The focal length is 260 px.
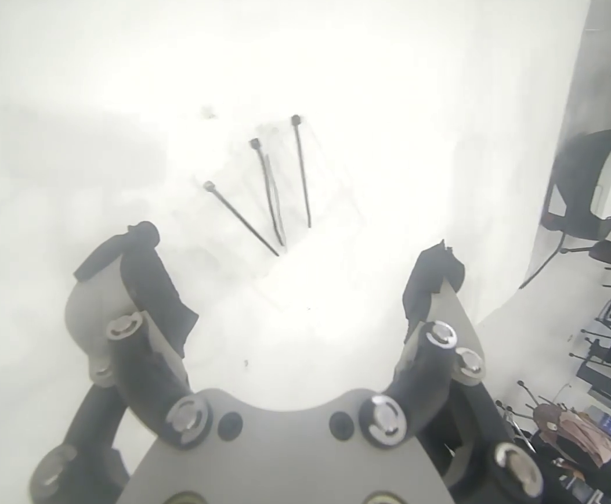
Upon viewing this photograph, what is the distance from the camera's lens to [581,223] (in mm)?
1882

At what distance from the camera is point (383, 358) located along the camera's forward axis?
0.358 meters

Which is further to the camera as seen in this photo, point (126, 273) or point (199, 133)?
point (199, 133)

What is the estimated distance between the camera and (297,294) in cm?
24.2

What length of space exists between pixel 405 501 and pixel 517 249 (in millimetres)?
525

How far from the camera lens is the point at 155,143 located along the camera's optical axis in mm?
145

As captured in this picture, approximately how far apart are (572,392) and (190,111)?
6660 mm

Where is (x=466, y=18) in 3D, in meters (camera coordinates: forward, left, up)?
(0.229, -0.143, 0.208)

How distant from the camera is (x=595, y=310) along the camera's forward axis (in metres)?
4.103

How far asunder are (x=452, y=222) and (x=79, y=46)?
0.366 m

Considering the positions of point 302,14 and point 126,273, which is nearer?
point 126,273

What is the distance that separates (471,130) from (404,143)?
10.2 centimetres

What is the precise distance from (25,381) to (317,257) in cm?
21.5

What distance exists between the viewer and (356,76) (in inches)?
7.73

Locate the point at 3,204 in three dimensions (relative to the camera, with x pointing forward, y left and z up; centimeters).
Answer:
(12.2, 15.3, 2.4)

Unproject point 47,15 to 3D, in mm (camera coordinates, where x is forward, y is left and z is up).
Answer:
(108, 118, 108)

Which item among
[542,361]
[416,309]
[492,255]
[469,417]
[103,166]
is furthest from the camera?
[542,361]

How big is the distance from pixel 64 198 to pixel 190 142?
0.245 feet

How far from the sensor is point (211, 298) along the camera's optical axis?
0.199 meters

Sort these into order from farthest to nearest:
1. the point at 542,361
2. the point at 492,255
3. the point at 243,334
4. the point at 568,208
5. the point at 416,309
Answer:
1. the point at 542,361
2. the point at 568,208
3. the point at 492,255
4. the point at 243,334
5. the point at 416,309

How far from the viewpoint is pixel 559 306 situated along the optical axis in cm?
311.7

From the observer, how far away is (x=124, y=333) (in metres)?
0.073
